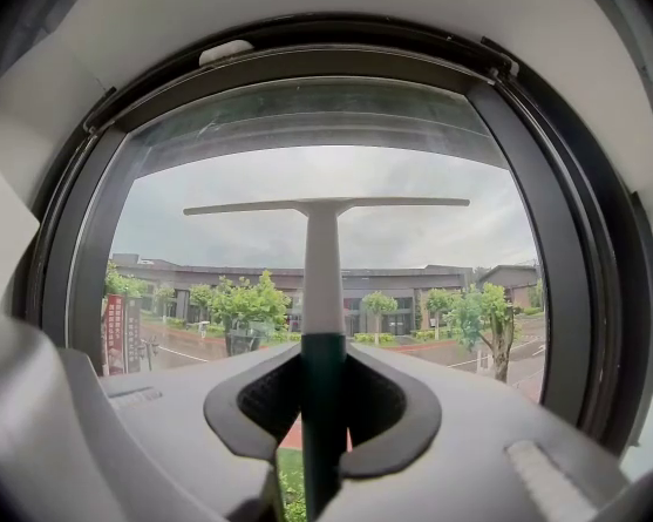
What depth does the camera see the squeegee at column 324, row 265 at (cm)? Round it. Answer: 10 cm.
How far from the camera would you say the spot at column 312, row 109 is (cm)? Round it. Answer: 21 cm.
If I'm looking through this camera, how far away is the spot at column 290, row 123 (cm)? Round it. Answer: 21 cm.
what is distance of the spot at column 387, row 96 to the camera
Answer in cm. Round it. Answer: 20 cm.
